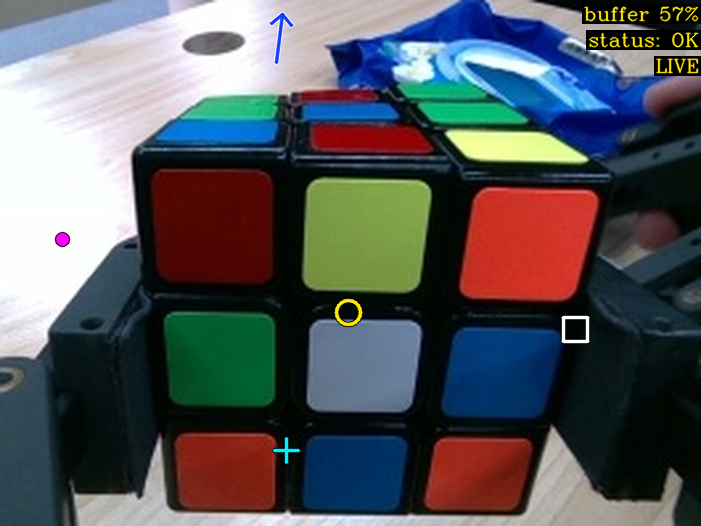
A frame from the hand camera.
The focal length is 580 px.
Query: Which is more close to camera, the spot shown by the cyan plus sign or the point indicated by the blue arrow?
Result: The spot shown by the cyan plus sign.
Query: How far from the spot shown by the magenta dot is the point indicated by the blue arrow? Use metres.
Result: Approximately 0.320 meters.
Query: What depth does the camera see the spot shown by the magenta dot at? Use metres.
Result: Approximately 0.262 meters.
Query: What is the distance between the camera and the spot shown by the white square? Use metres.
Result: Approximately 0.083 meters.
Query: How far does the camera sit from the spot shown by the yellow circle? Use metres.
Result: Approximately 0.078 meters.
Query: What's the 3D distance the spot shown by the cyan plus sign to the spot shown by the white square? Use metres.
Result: Approximately 0.045 meters.
